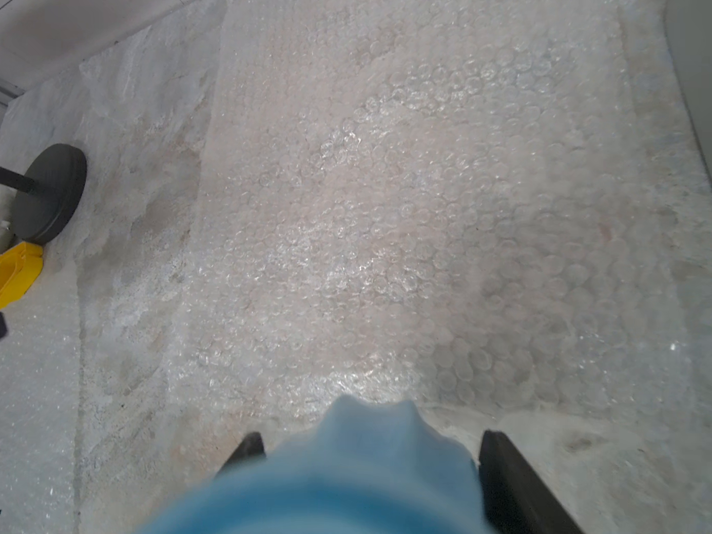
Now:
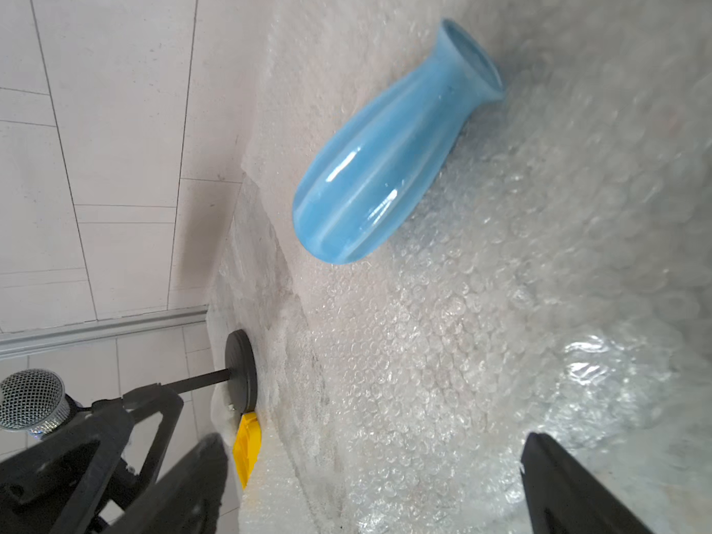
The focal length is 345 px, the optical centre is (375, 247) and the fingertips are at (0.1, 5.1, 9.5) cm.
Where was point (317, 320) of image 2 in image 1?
[211, 197]
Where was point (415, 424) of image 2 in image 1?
[289, 320]
